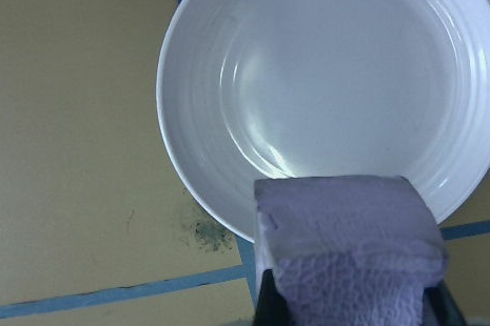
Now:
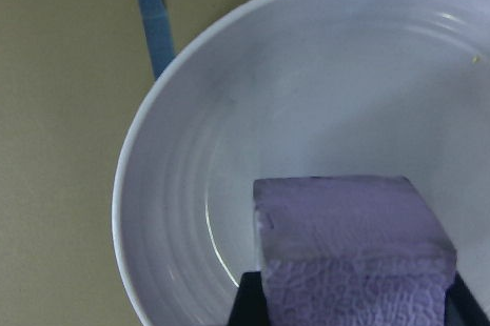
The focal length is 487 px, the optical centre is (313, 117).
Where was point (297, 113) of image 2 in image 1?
[280, 25]
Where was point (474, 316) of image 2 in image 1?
on the gripper
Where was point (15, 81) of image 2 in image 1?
[80, 12]
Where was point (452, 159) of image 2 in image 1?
[392, 55]
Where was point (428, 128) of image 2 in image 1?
[373, 33]
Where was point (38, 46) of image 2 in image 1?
out of view
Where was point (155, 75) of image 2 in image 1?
[178, 1]
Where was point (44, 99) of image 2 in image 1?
[101, 24]
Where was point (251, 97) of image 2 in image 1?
[247, 14]
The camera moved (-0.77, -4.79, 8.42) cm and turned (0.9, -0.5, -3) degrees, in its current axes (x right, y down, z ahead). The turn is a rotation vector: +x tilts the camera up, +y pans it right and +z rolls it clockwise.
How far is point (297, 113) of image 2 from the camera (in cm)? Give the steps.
Match in image 1: (280, 25)
Lens distortion: small
Without the rotation = (280, 25) rotated by (-0.9, 0.5, 3) degrees = (289, 31)
Parallax in y = 31 - 113 = -82 px
Pixels from centre = 31 - 117 = -86 px
Depth = (focal length * move down - pixels from centre * move ahead) / parallax = (487 * (-4.79) - (-86) * 8.42) / (-82) = (-2332.73 - (-724.12)) / (-82) = -1608.61 / (-82) = 19.6 cm
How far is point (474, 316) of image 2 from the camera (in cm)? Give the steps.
Match in image 1: it moves with the camera, so can't triangulate
Depth by eye ~ 12.4 cm
